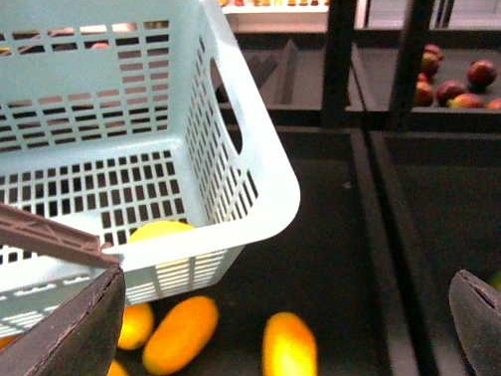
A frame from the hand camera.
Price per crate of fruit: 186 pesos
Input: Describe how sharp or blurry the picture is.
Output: The image is low in resolution and rather soft, with the background more blurred than the pale crate.
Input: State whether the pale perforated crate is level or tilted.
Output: Tilted
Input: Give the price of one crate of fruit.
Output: 186 pesos
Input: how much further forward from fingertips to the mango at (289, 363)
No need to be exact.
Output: 201 mm
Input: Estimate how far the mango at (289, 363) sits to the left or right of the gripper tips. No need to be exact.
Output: right by 29 mm
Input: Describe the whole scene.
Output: A pale, perforated plastic crate is tilted over a dark surface where several orange, mango-like fruits lie. Dark gripper fingers reach in from the lower corners. In the background, more reddish and orange round items sit in dark, divided sections.
